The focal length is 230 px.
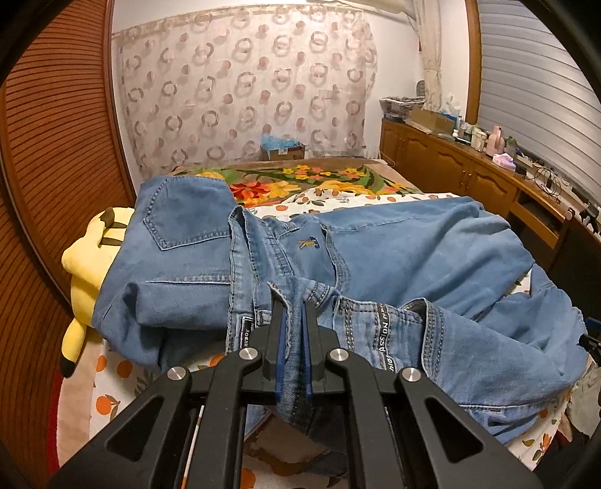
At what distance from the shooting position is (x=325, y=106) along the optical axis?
1.743 metres

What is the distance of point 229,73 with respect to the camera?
142.2cm

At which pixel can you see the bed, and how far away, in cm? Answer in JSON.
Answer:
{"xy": [323, 179], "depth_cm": 112.0}

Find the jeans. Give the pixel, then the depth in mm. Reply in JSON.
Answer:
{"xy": [395, 259], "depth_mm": 243}

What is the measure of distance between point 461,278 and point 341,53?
205.8 cm

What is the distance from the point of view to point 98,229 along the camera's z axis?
0.437 m

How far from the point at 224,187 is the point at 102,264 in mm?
363

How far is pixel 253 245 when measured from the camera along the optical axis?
242 millimetres

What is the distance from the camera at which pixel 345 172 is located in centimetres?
122.2

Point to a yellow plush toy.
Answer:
(86,270)

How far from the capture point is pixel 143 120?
1454 millimetres

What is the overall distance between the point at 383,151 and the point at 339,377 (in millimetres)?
2336

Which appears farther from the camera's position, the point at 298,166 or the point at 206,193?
the point at 298,166

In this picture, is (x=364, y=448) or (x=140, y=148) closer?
(x=364, y=448)

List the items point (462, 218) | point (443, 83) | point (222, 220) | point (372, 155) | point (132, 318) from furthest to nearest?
point (372, 155) > point (443, 83) > point (462, 218) > point (222, 220) > point (132, 318)

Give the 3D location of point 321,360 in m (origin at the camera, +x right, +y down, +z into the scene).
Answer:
(0.007, 0.040, 0.074)

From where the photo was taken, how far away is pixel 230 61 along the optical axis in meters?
1.366

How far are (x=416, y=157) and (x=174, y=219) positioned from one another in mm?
1827

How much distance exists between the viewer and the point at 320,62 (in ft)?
4.914

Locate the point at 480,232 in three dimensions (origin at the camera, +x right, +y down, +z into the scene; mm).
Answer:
(298, -23, 306)
